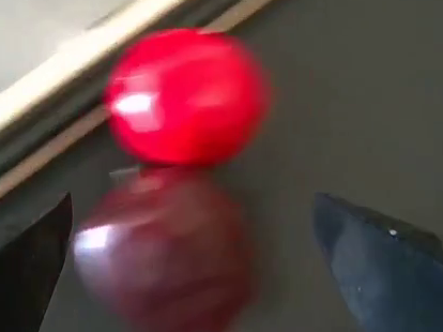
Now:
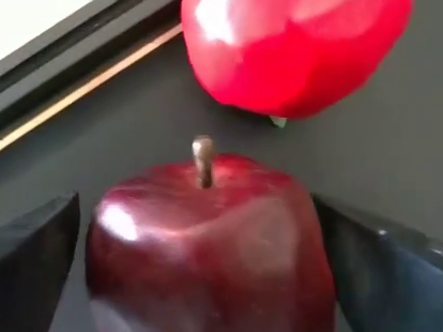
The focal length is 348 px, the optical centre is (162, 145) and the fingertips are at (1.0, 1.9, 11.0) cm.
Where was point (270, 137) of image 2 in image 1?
[199, 178]
